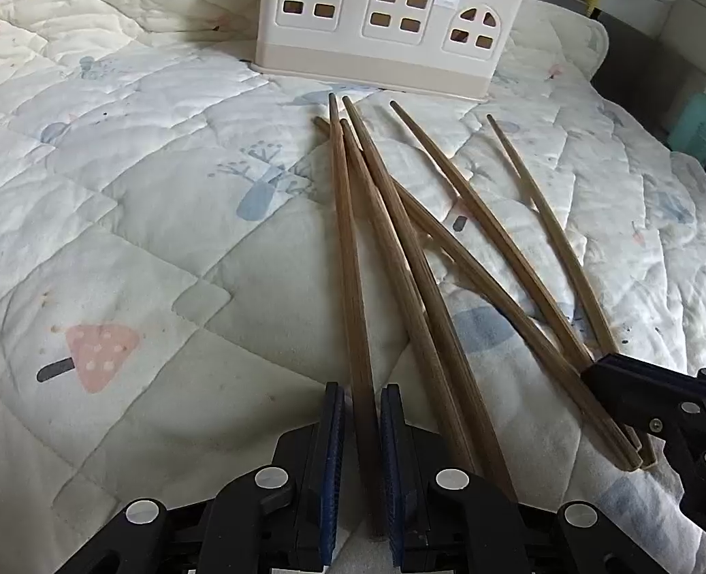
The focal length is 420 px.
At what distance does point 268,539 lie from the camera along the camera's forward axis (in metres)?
0.07

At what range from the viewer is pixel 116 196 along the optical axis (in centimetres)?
16.6

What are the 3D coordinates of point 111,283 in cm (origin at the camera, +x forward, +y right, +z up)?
(13.6, -8.9, 0.1)

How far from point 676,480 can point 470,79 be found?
0.30 metres

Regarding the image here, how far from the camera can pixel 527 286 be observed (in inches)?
6.86

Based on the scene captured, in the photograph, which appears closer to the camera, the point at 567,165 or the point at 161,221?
the point at 161,221

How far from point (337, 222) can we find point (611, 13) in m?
0.57

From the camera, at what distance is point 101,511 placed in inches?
3.50

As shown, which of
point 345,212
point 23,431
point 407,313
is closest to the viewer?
point 23,431

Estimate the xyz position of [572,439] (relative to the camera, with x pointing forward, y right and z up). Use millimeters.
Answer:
(129, 79, -55)

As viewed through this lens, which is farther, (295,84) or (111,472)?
(295,84)

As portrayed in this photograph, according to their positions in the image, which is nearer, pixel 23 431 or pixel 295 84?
pixel 23 431

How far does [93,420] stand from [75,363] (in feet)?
0.07

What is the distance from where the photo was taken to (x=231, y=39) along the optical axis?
1.023 feet

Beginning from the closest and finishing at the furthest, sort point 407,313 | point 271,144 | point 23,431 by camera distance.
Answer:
point 23,431
point 407,313
point 271,144

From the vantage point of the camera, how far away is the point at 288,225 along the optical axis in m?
0.17

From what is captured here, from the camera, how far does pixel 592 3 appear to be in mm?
383

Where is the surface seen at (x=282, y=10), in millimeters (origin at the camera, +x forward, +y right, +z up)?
(243, -50, 192)

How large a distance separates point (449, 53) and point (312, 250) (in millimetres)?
215

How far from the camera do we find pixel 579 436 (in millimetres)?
131

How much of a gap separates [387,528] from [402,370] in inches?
2.10

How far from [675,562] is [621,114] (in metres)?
0.50

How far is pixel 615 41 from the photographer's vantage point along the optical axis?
427 millimetres
